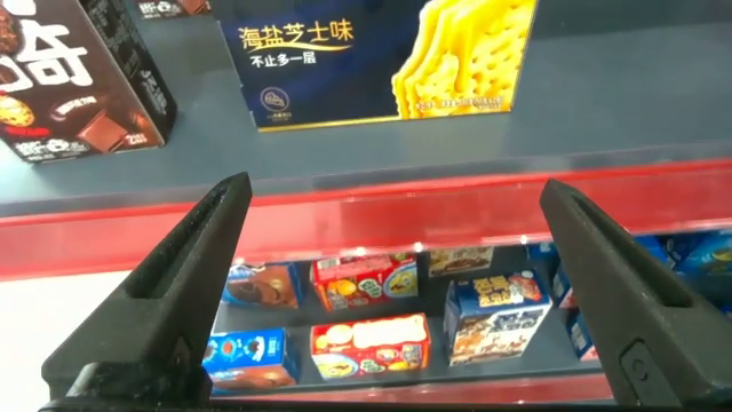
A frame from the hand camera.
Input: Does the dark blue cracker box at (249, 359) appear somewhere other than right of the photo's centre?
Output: Yes.
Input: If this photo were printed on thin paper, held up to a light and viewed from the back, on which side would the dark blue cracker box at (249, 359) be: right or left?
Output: Right.
